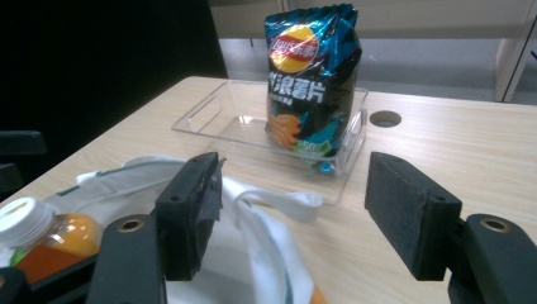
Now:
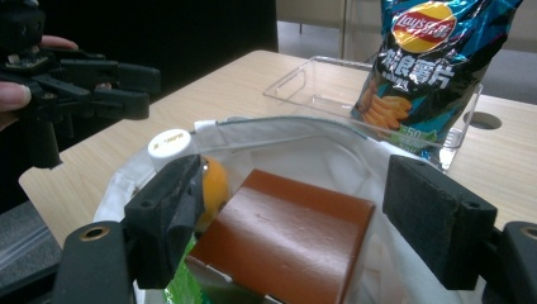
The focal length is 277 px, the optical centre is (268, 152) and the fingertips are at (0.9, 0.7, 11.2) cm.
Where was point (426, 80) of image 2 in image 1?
[305, 97]
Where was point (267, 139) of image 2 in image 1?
[148, 182]
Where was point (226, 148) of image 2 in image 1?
[116, 195]
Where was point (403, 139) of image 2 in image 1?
[302, 152]
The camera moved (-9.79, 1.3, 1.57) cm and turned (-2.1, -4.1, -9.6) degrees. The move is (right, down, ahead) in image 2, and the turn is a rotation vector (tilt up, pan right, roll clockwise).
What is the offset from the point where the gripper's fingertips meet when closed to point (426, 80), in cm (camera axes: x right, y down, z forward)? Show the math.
Same point in image 1: (305, 97)
Lens distortion: small
Without the rotation = (305, 97) rotated by (2.1, 4.1, 9.6) degrees = (335, 94)
Parallax in x = 335 − 426 = -91 px
Pixels from centre = 335 − 268 = 67 px
Depth = (focal length × move right − pixels from centre × move ahead) / parallax = (277 × (-9.79) − 67 × 1.57) / (-91) = (-2711.83 − 105.19) / (-91) = -2817.02 / (-91) = 31.0 cm
Right of the camera ≈ 17.9 cm
Down from the camera ≈ -8.2 cm
From the fingertips = (right, down, depth) − fingertips = (17.9, -8.2, 31.0) − (0.9, 0.7, 11.2) = (17.0, -8.9, 19.8) cm
Between the fingers? no
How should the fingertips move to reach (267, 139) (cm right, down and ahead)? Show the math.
Same point in image 1: (148, 182)
Lens distortion: small
Without the rotation = (148, 182) rotated by (2.1, 4.1, 9.6) degrees = (169, 153)
Parallax in x = 169 − 267 = -98 px
Pixels from centre = 169 − 268 = -99 px
Depth = (focal length × move right − pixels from centre × move ahead) / parallax = (277 × (-9.79) − (-99) × 1.57) / (-98) = (-2711.83 − (-155.43)) / (-98) = -2556.4 / (-98) = 26.1 cm
Right of the camera = (x − centre x) × depth / focal length = (267 − 268) × 26.1 / 277 = -0.1 cm
Down from the camera = (y − centre y) × depth / focal length = (139 − 152) × 26.1 / 277 = -1.2 cm
From the fingertips = (right, down, depth) − fingertips = (-0.1, -1.2, 26.1) − (0.9, 0.7, 11.2) = (-1.0, -1.9, 14.9) cm
Between the fingers? no
